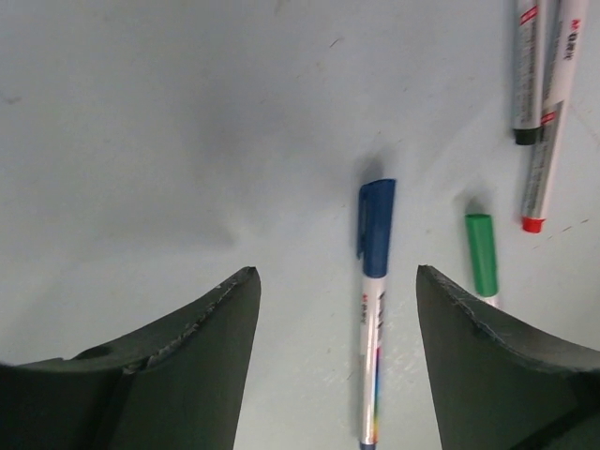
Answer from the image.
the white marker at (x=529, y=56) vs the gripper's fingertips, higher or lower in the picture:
higher
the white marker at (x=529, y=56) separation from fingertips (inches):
4.6
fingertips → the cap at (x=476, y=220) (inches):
2.9
